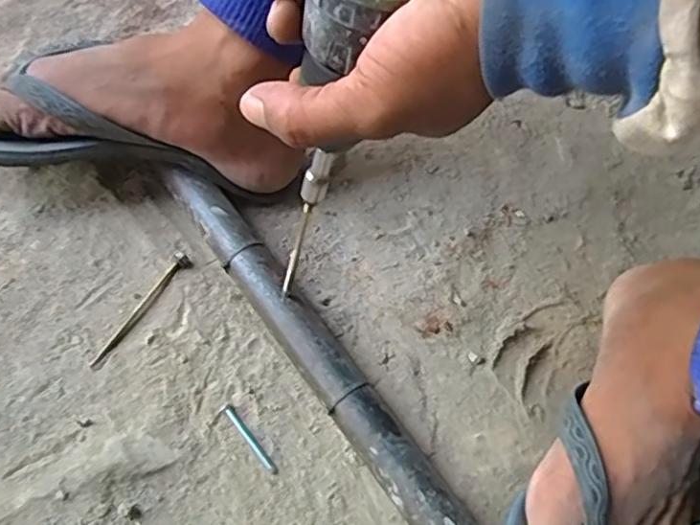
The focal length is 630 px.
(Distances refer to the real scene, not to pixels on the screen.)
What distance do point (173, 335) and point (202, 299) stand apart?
0.103 feet

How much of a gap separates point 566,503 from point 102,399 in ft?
0.90

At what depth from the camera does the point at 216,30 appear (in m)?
0.37

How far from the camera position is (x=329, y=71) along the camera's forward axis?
243 millimetres

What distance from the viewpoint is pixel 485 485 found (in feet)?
1.24

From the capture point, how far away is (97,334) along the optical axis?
15.96 inches

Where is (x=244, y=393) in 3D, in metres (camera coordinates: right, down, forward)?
(-0.066, 0.082, 0.392)

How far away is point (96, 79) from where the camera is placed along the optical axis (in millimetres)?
386

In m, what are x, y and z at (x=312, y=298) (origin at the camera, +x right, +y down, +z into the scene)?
(-0.026, 0.025, 0.434)

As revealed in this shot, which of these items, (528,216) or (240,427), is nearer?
(240,427)

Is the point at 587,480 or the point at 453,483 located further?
the point at 453,483

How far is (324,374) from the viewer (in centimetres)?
37.3

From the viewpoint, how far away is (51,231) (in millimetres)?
438

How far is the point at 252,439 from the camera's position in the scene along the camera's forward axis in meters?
0.38

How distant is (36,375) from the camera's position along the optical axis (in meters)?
0.39

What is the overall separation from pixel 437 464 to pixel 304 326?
117 millimetres

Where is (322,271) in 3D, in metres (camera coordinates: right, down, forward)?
(-0.020, 0.006, 0.444)

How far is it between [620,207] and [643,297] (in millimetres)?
133

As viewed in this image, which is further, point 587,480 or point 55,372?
point 55,372

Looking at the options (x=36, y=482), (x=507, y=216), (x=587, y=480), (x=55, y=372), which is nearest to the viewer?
(x=587, y=480)

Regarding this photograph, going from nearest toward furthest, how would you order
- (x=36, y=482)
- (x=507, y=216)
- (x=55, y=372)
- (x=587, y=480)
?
(x=587, y=480) → (x=36, y=482) → (x=55, y=372) → (x=507, y=216)

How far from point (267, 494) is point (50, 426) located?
139mm

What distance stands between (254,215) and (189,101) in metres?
0.10
